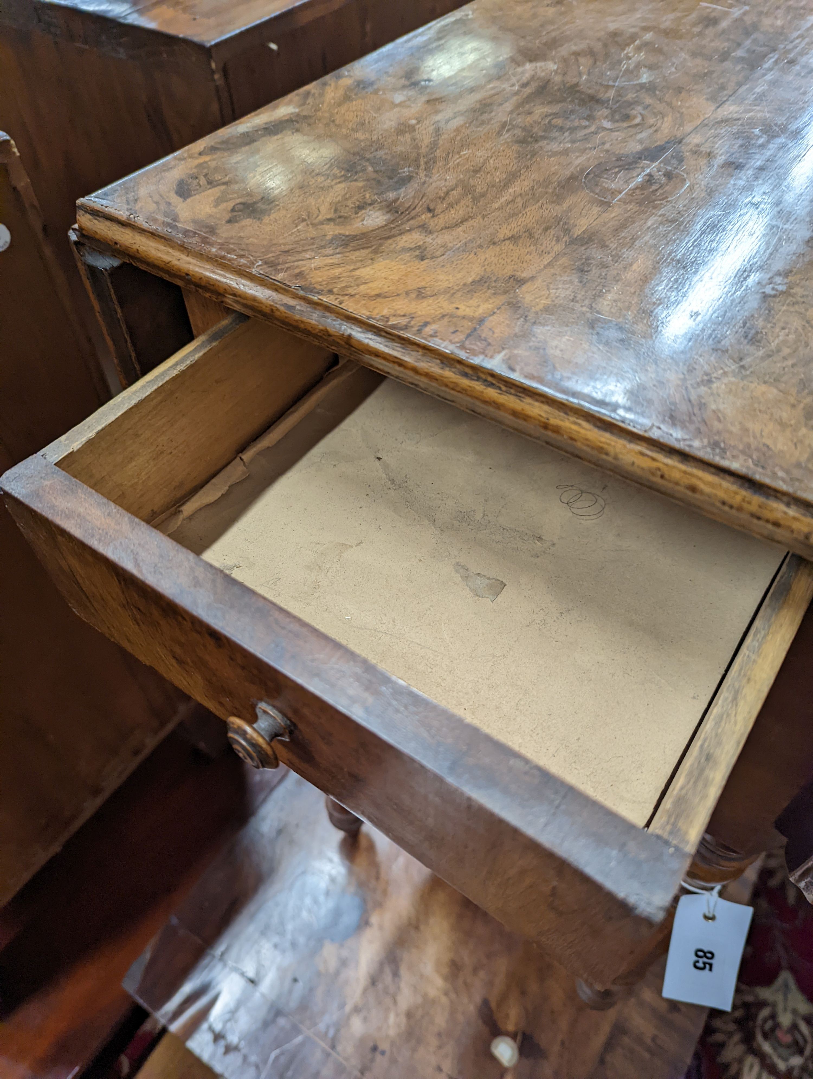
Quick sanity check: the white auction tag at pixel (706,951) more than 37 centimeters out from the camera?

yes

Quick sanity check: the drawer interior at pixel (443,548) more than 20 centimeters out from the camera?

yes

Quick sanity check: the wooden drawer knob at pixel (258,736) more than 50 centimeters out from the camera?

no

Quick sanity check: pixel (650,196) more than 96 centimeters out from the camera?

no

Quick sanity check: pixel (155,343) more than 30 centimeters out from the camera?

yes

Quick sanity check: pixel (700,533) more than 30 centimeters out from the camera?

yes

